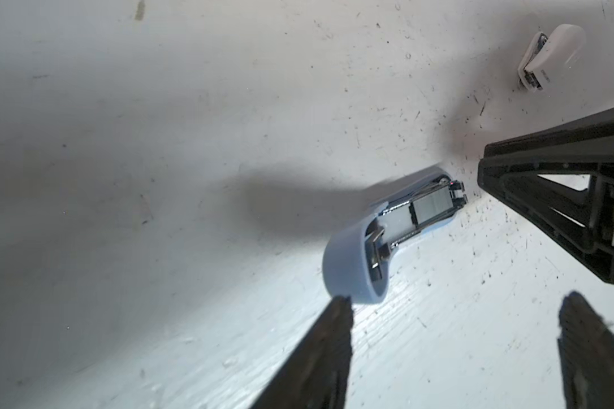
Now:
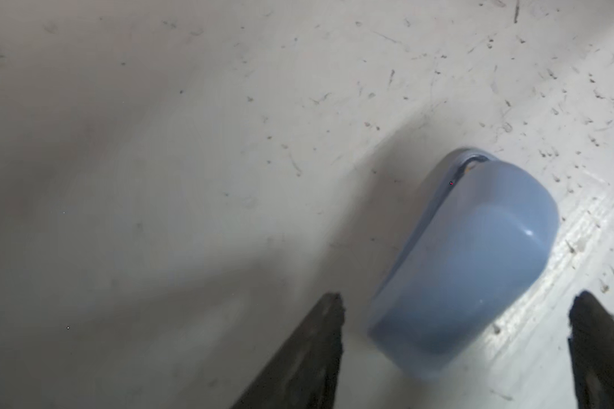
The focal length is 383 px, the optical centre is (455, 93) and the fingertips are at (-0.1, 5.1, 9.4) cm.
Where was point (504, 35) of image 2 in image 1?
[474, 121]
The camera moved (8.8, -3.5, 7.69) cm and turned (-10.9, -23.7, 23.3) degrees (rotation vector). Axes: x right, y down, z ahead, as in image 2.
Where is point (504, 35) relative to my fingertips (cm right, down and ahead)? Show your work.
In image 1: (474, 121)
Lens distortion: small
Without the rotation = (474, 121) rotated by (10.9, 23.7, -23.3) degrees = (638, 2)
Parallax in x = 638 - 504 = 134 px
Pixels from centre = 638 - 455 = 183 px
Depth = (focal length · move right - pixels from centre · move ahead) / parallax = (383 · 8.8 - 183 · 7.69) / 134 = (3370.4 - 1407.27) / 134 = 1963.13 / 134 = 14.7 cm
Right of the camera = (x - centre x) · depth / focal length = (504 - 455) · 14.7 / 383 = 1.9 cm
Down from the camera = (y - centre y) · depth / focal length = (35 - 93) · 14.7 / 383 = -2.2 cm
Offset = (right, down, depth) - fingertips = (1.9, -2.2, 14.7) - (-0.1, 5.1, 9.4) = (2.0, -7.3, 5.3) cm
Is that point where the fingertips would close? no
